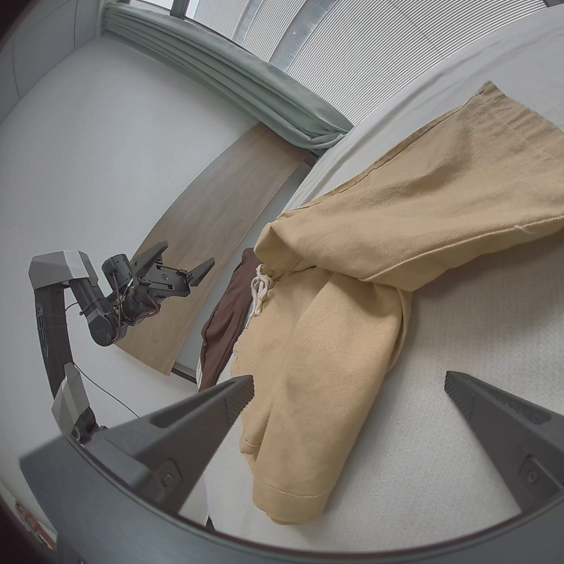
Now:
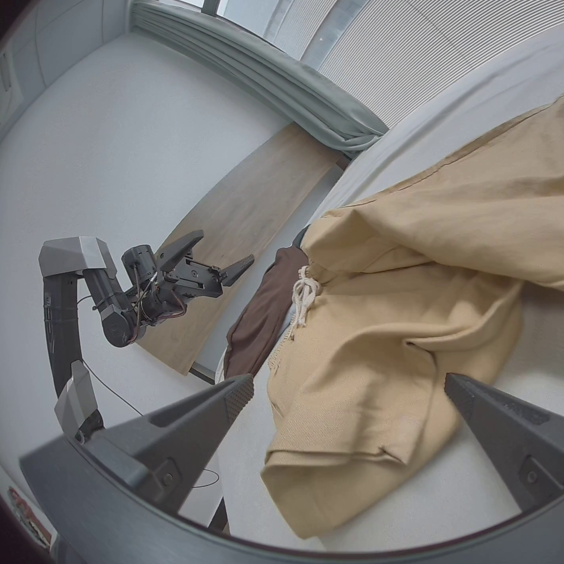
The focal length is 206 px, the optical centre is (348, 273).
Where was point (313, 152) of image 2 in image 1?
[281, 151]
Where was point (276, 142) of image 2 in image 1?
[244, 143]
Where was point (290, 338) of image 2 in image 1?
[248, 328]
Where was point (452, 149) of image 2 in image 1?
[383, 154]
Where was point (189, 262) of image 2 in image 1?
[159, 267]
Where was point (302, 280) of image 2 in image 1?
[258, 277]
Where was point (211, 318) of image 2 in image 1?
[189, 318]
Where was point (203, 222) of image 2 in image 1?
[176, 225]
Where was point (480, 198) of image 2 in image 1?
[354, 209]
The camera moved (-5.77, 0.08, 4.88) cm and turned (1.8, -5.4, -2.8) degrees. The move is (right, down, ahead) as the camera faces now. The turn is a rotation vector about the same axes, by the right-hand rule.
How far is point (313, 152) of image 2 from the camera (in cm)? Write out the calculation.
In image 1: (281, 151)
Lens distortion: too large to triangulate
Depth ≈ 113.3 cm
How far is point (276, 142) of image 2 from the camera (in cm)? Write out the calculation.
In image 1: (244, 143)
Lens distortion: too large to triangulate
Depth ≈ 102.6 cm
